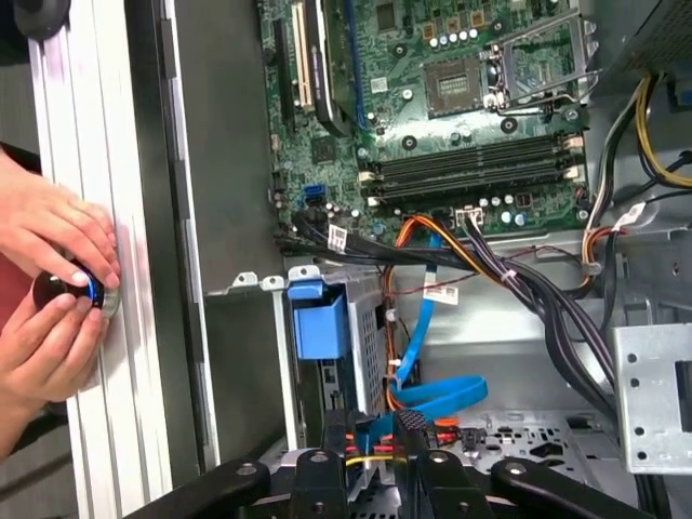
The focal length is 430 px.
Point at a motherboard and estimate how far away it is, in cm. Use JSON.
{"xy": [438, 108], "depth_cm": 33.6}
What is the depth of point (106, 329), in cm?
44.5
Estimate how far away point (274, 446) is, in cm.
30.1
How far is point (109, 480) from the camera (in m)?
0.463
